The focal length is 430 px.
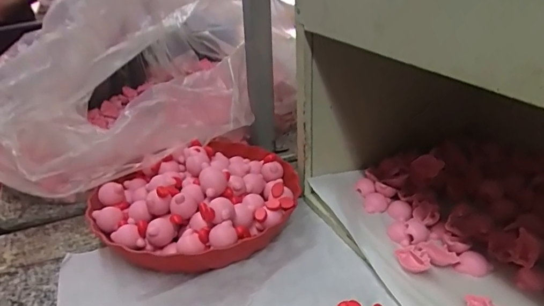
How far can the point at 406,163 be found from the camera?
0.540m

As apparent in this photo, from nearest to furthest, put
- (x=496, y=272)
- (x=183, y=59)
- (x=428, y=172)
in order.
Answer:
(x=496, y=272)
(x=428, y=172)
(x=183, y=59)

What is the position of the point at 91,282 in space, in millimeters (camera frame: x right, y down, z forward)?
(-187, 134, 442)

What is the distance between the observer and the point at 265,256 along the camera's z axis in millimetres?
467

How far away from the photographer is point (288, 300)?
0.410m

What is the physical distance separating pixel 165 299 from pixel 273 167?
8.30 inches

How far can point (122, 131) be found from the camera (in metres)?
0.509

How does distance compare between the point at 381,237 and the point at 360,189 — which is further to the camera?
the point at 360,189

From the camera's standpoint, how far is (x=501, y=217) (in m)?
0.464

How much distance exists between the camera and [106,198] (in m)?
0.497

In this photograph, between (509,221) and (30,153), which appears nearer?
(509,221)

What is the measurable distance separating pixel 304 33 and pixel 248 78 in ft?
0.575

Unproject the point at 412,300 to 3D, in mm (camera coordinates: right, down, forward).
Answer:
(134, 140, 405)

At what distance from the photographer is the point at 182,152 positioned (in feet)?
1.821

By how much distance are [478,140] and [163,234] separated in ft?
1.515

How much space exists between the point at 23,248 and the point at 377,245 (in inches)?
16.00

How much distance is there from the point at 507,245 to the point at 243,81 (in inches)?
15.44

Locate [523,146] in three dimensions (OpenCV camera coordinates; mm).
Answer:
(357, -10, 607)

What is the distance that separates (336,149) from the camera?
1.827 feet

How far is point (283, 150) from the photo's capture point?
683mm

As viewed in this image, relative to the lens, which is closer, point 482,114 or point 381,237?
point 381,237

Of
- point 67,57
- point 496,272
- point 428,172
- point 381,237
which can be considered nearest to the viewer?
point 496,272

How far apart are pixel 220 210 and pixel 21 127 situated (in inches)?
10.82
